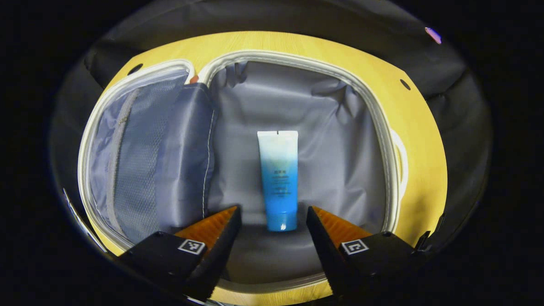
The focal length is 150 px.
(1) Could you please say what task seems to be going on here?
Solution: A gripper seems to be either placing a tube in an open lined case or about to pick it up.
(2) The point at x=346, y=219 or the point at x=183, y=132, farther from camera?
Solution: the point at x=346, y=219
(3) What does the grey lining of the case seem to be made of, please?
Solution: Smooth, shiny fabric
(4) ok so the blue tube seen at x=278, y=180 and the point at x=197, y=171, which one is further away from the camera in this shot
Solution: the blue tube seen at x=278, y=180
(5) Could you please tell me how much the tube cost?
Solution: I can't tell from the photo.
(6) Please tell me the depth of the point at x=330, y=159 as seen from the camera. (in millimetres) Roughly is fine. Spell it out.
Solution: one hundred seventy-four millimetres
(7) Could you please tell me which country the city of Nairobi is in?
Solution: Kenya
